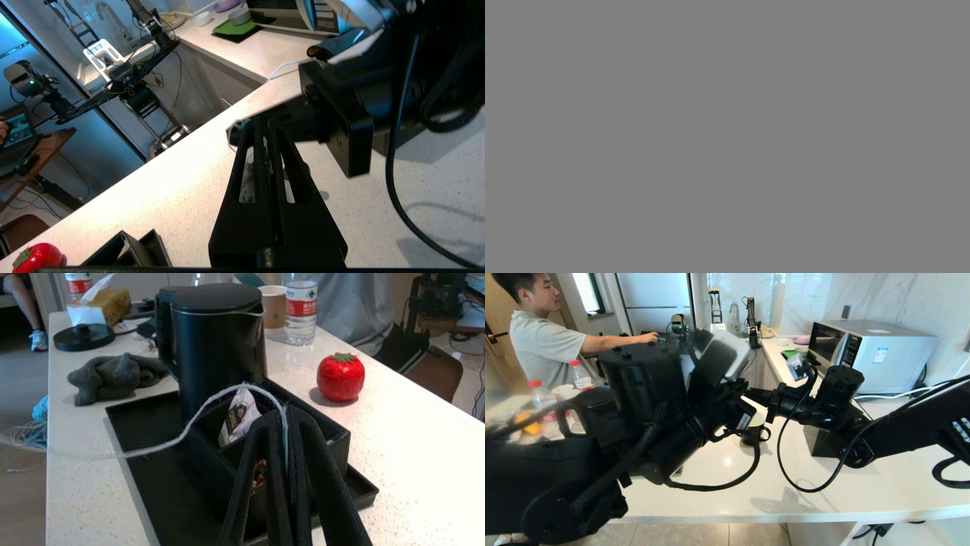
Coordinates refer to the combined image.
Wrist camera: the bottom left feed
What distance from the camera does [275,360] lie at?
0.84 meters

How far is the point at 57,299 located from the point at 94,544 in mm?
2117

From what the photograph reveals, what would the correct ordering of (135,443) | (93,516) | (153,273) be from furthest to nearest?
1. (153,273)
2. (135,443)
3. (93,516)

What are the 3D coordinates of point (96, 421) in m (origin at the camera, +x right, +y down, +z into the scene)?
(-0.231, 0.019, 0.673)

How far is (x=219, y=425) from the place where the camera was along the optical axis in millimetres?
549

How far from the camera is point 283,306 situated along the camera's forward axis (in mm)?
943

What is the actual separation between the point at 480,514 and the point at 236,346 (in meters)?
0.34

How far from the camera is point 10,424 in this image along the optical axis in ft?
7.80

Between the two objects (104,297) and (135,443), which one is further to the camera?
(104,297)

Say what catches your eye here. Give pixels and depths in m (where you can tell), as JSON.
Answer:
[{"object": "white string", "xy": [190, 425]}, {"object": "black tray", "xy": [157, 495], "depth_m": 0.502}]

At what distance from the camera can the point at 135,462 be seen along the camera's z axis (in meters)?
0.57

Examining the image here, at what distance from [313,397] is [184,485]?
287mm

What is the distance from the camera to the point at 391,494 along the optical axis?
47.9 centimetres

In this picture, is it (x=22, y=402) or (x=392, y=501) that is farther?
(x=22, y=402)

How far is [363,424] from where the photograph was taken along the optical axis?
618 mm

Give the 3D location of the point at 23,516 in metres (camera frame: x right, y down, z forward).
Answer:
(-0.898, 0.441, 1.705)

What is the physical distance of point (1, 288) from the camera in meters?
3.42

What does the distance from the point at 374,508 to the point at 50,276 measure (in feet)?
7.39
